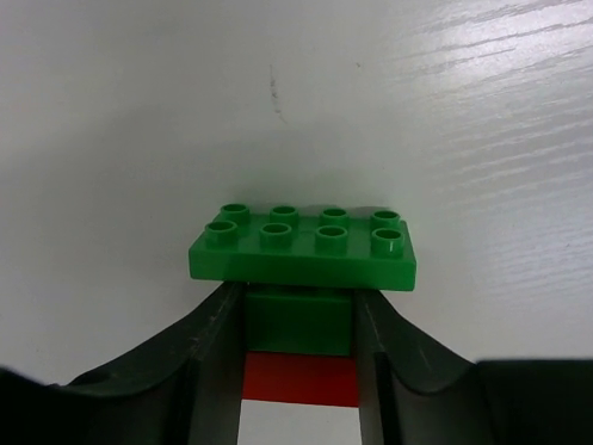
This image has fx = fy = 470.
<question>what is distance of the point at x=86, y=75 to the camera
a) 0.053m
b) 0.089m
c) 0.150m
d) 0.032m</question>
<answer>c)</answer>
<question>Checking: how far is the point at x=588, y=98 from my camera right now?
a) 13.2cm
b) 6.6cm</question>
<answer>a)</answer>
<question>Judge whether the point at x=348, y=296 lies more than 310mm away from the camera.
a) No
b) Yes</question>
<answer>a)</answer>
